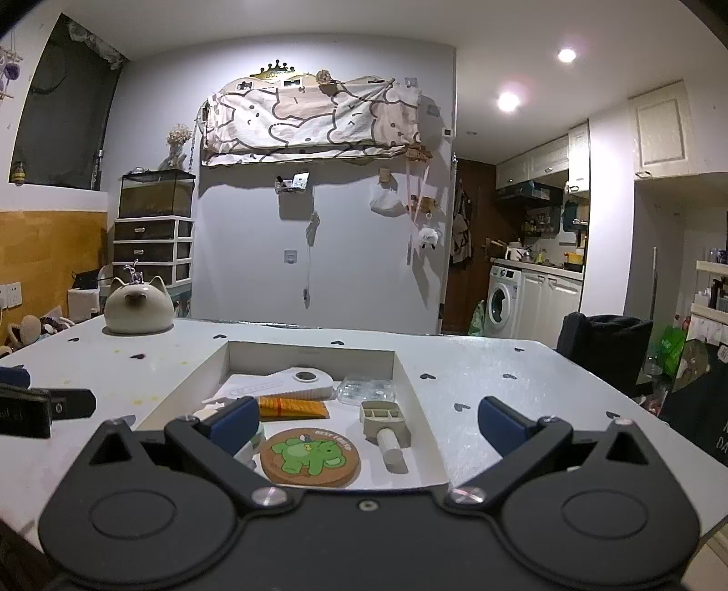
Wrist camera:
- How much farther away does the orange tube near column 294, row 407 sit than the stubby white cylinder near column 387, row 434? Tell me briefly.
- by 0.05 metres
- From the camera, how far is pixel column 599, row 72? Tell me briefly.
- Around 1.09 metres.
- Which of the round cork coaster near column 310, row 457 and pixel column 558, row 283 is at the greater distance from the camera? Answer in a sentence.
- It's pixel column 558, row 283.
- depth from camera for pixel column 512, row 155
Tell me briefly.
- Somewhere near 2.89 metres.
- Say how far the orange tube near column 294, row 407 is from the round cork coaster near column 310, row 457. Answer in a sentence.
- They're about 0.10 metres apart.
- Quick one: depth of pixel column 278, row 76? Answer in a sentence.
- I'd say 1.23 metres.
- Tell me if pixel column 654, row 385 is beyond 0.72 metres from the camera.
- yes
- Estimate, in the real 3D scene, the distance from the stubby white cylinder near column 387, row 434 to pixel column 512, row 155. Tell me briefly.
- approx 3.37 metres
